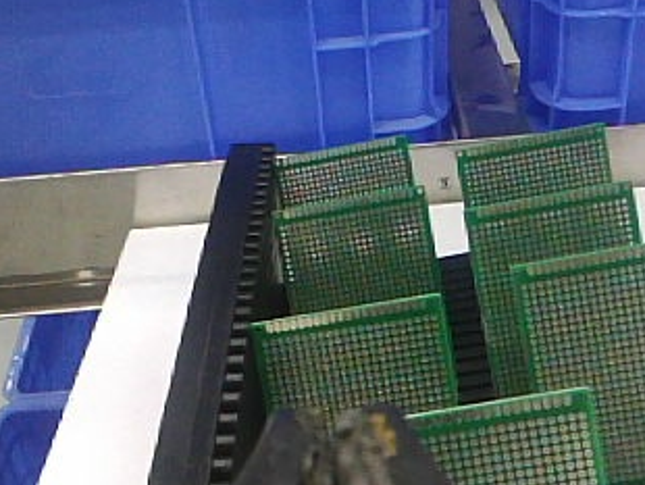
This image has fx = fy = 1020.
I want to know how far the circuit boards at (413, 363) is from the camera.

Relative to the camera, the circuit boards at (413, 363) sits at a depth of 31.7 cm.

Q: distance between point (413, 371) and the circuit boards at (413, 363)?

The straight-line distance between point (413, 371) and the circuit boards at (413, 363) is 0.3 cm.

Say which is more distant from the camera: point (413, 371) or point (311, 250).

Between point (413, 371) and point (311, 250), the object deeper in the scene is point (311, 250).

